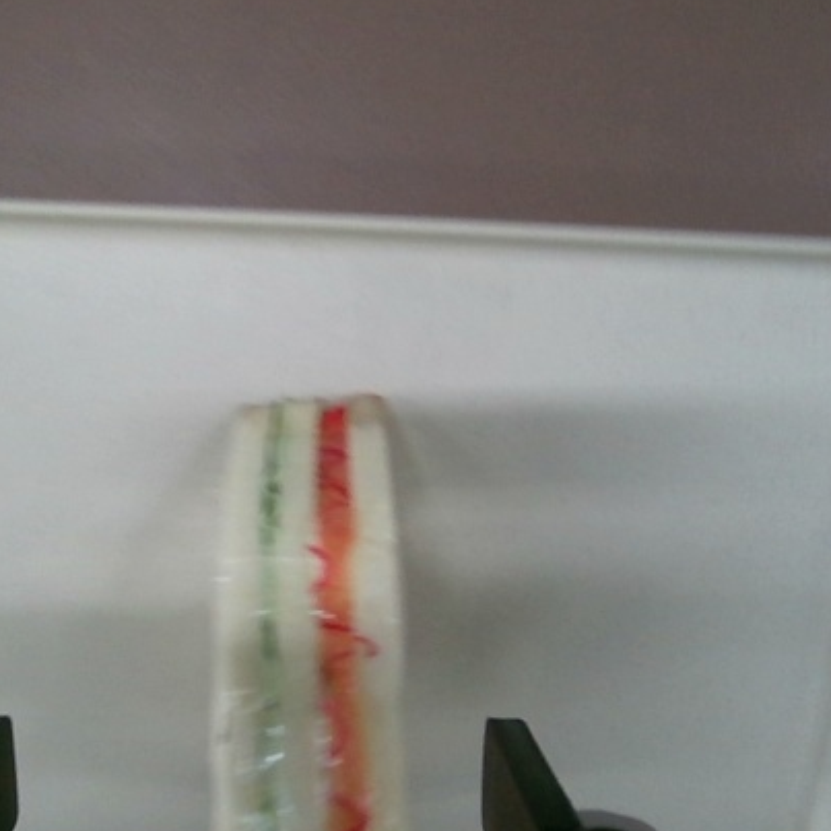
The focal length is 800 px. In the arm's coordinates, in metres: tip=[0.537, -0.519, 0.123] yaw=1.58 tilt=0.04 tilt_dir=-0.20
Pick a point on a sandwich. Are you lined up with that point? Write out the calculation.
Sandwich: at (310, 648)
Going straight down, the gripper lands at: (266, 656)
Gap right in the image: about 0.011 m
Gap up in the image: about 0.002 m
Image right, in the arm's axes = (cos(yaw), sin(yaw)) = (cos(1.58), sin(1.58)) = (-0.009, 1.000)
Image up, in the arm's axes = (-sin(yaw), cos(yaw)) = (-1.000, -0.009)
Move = gap right * image right + gap up * image up = 0.011 * (-0.009, 1.000) + 0.002 * (-1.000, -0.009) = (-0.002, 0.011) m
Goal = tip + move = (0.537, -0.519) + (-0.002, 0.011) = (0.535, -0.508) m
Distance to move = sqrt((-0.002)^2 + 0.011^2) = 0.011 m
Lined up (within 0.02 m)? 0.011 < 0.02, so yes
